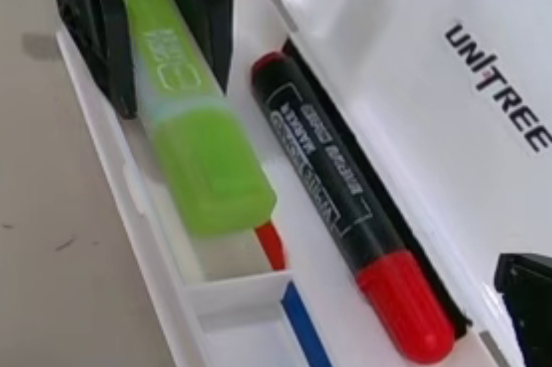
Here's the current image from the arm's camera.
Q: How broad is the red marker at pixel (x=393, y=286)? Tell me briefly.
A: Probably around 1.7 cm.
